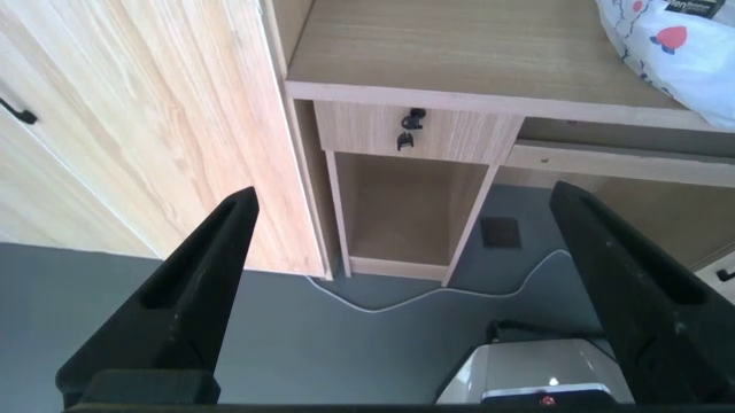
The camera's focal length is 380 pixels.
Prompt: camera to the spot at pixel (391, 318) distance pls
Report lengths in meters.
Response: 1.051 m.

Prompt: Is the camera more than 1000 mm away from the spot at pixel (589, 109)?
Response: Nope.

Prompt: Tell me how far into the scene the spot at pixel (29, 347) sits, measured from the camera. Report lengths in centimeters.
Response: 102.7 cm.

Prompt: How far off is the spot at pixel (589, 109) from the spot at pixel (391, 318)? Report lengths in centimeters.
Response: 73.8 cm.

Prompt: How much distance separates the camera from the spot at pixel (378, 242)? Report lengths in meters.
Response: 1.028 m.

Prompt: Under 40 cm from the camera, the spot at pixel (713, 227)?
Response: Nope.

